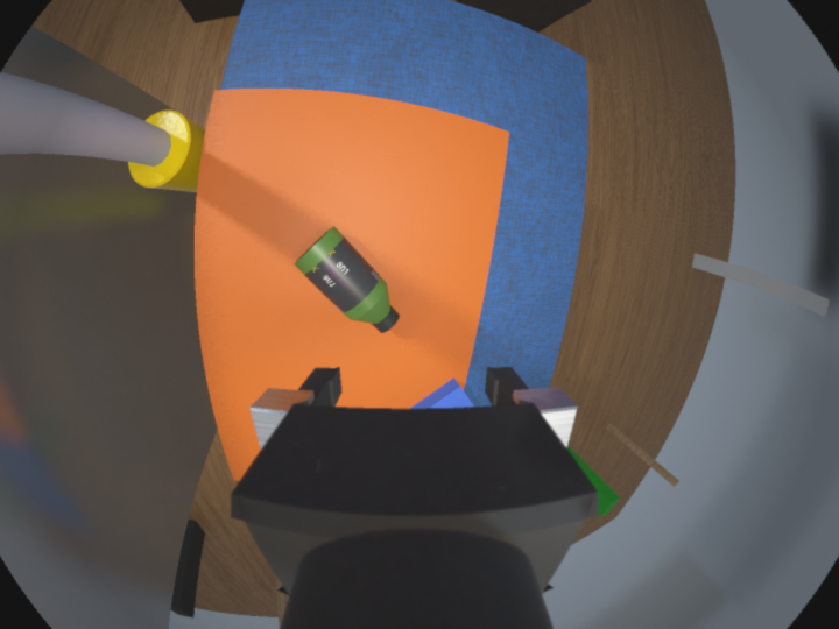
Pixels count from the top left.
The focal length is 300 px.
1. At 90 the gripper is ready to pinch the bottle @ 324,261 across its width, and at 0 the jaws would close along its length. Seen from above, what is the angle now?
50 degrees
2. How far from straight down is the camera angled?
26 degrees
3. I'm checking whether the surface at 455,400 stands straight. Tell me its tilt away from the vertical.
89 degrees
